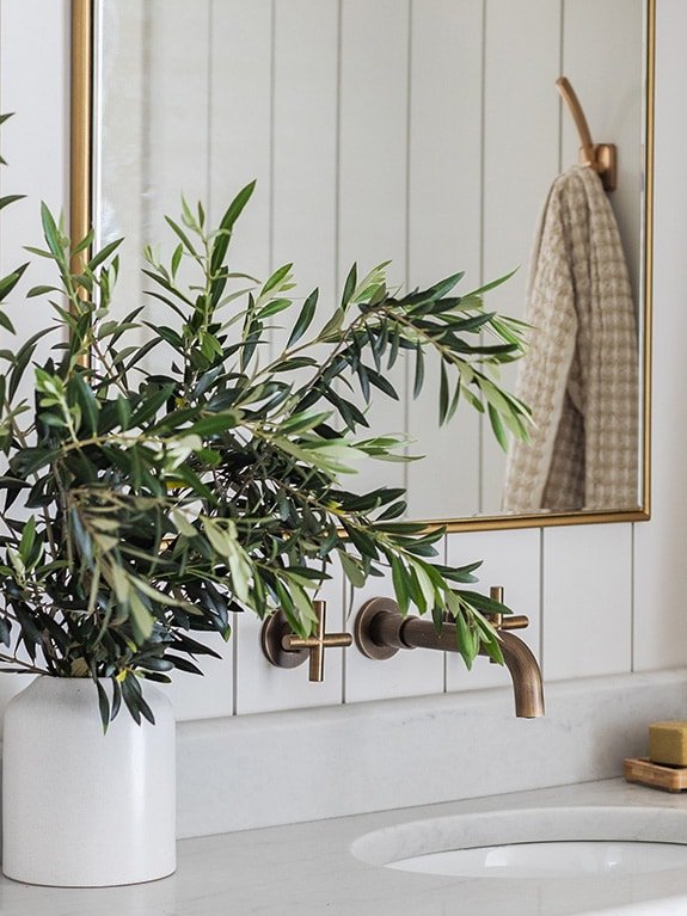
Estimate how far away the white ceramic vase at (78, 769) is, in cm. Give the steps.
Opposite edges: (85, 679), (85, 887)
True size ≈ 14.7 cm
Apparent size = 887 − 679 = 208 px
Focal length ≈ 2100 px
Distance from the camera = focal length × true size / apparent size = 2100 × 14.7 / 208 = 148.4 cm
